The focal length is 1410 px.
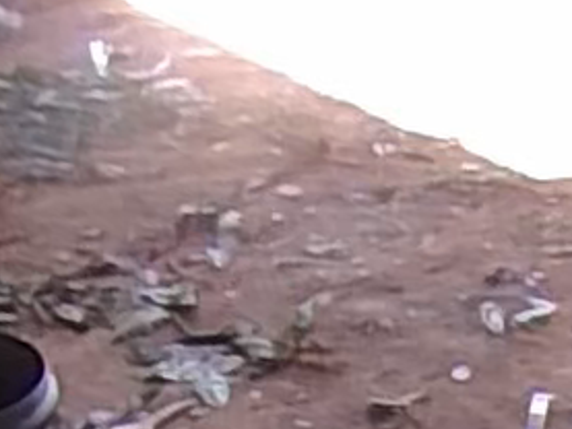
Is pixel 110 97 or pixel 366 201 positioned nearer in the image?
pixel 366 201

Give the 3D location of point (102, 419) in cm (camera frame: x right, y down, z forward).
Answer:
(-23.3, 26.1, 180.1)

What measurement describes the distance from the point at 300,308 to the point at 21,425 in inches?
28.00

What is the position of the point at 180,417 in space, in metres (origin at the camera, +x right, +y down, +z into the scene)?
(-0.134, 0.259, 1.804)

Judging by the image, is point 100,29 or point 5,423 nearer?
point 5,423

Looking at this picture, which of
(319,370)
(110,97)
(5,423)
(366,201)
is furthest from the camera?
(110,97)

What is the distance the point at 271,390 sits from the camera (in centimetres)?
184.4

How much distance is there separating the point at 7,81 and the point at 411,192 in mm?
933

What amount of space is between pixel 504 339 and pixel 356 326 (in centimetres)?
20.9

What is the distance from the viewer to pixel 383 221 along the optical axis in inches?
91.76

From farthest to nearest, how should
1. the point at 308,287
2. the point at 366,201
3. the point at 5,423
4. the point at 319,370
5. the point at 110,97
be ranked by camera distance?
the point at 110,97, the point at 366,201, the point at 308,287, the point at 319,370, the point at 5,423

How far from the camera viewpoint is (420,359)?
190.2cm

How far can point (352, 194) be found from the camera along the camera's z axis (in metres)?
2.455

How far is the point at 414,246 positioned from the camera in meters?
2.247

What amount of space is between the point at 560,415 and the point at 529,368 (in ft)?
0.516

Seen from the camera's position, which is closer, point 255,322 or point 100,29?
point 255,322

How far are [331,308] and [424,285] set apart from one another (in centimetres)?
16.1

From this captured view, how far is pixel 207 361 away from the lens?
195.3 cm

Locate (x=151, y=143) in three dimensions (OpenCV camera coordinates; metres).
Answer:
(-0.253, -0.134, 2.695)

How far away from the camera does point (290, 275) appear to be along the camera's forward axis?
2205 mm

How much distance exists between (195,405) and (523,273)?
0.591m

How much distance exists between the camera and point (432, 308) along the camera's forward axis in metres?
2.066

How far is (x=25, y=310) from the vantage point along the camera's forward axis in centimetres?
208.7
